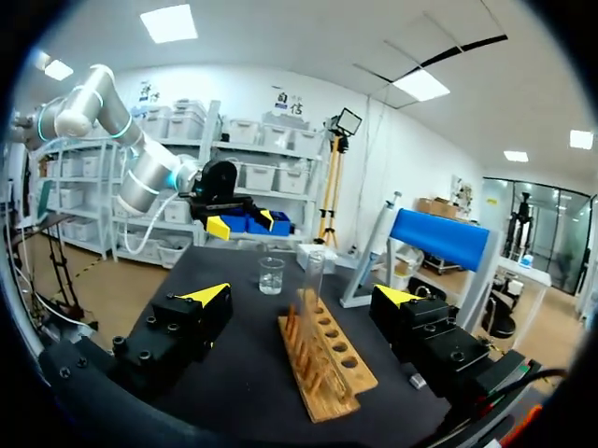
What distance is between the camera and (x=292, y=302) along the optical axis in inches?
18.09

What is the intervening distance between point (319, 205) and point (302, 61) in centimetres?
182.5

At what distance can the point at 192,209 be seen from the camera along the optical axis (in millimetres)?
302

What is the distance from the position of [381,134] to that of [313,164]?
1355 millimetres

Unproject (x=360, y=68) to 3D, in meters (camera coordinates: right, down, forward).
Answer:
(0.701, -1.830, 1.829)

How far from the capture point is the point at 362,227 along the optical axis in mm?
2871

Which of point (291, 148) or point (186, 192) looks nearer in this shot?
point (186, 192)

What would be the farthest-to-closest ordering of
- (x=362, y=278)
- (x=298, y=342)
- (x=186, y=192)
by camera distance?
(x=362, y=278) > (x=186, y=192) > (x=298, y=342)

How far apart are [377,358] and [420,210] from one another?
132.87 inches

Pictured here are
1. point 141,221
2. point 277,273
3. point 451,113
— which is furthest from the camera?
point 451,113

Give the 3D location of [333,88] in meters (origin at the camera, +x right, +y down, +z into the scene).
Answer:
(0.429, -1.849, 2.350)

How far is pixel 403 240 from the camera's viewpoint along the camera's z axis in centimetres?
36.8

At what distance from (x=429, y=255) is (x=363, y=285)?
299.1cm

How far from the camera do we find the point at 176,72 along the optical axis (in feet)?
5.57

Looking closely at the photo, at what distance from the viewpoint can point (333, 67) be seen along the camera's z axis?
1.93 metres

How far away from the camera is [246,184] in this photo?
180.8 centimetres

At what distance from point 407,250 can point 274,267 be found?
3156mm

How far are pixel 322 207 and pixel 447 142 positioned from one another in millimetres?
3453

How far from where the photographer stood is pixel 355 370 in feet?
0.57

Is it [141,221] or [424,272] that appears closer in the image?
[141,221]

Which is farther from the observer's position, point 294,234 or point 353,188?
point 353,188

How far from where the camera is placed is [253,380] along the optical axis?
0.701ft

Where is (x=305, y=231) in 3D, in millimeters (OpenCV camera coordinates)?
(24, 149, 2240)
